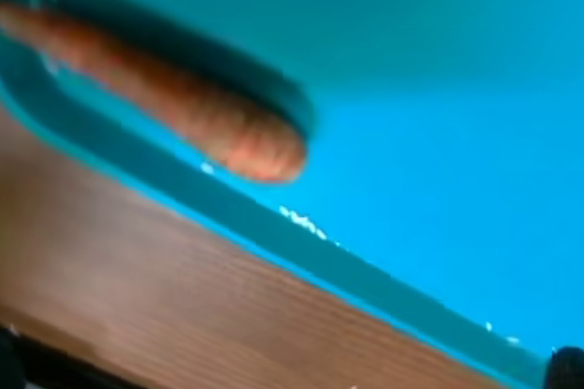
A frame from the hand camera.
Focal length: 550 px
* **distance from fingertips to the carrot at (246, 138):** 115mm
